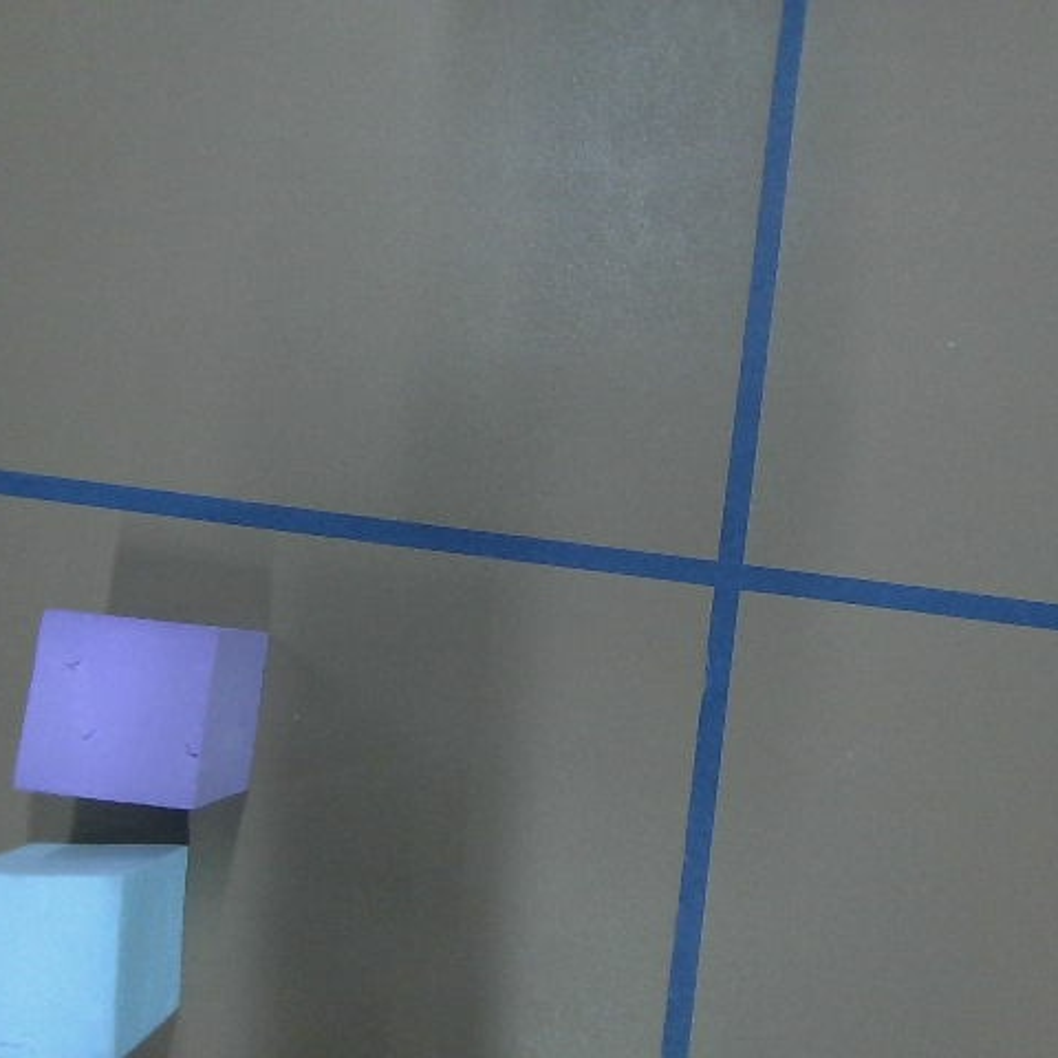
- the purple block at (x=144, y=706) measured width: 77 millimetres
